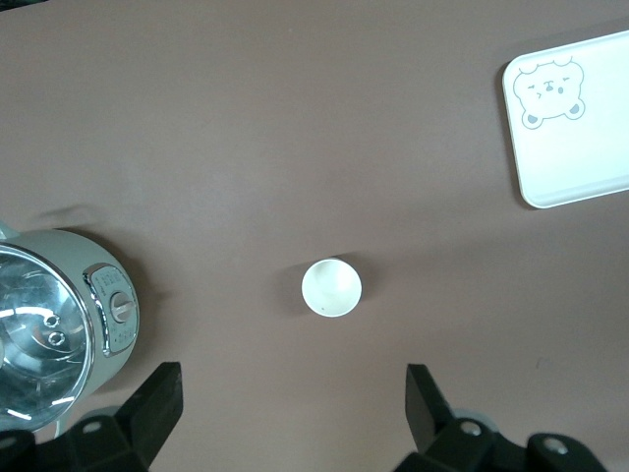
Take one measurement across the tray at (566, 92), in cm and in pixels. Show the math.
Actual span ≈ 22.3 cm
Opposite edges: (563, 46), (589, 198)
Apparent span = √((589 − 563)² + (198 − 46)²) = 154 px
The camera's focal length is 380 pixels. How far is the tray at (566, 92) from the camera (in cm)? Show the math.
Depth = focal length × actual span / apparent span = 380 × 22.3 / 154 = 55.0 cm
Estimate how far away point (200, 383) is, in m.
0.598
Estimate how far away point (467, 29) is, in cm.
54.2
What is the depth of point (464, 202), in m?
0.567
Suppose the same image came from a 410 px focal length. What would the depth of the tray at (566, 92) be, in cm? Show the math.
Depth = focal length × actual span / apparent span = 410 × 22.3 / 154 = 59.4 cm
